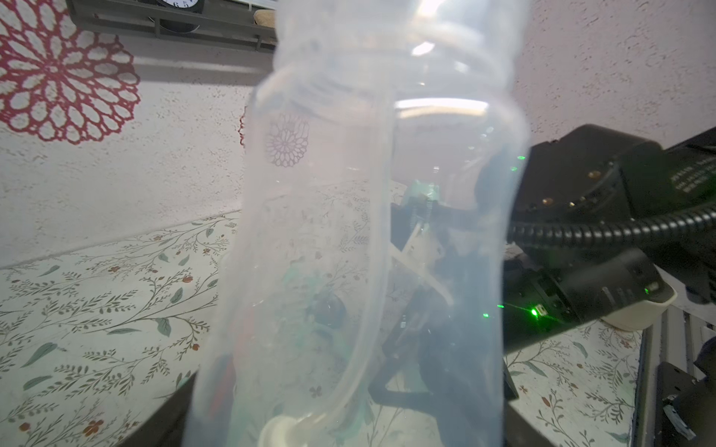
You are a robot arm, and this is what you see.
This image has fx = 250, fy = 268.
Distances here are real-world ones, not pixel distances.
Based on this photo, what's the distance between the spot at (523, 424) and the spot at (192, 219)?
0.660 metres
Give the depth of the spot at (523, 424) relative to the camera.
0.063 metres
Has the spot at (192, 219) got more than 0.27 metres of space between it and the camera? Answer yes or no.
yes
how far away is the spot at (116, 272) from the camera in this shot
0.419 metres
What distance is the spot at (623, 358) from the camera at?
0.393 metres
At what distance from the camera does the spot at (86, 222) appear?
0.472 metres
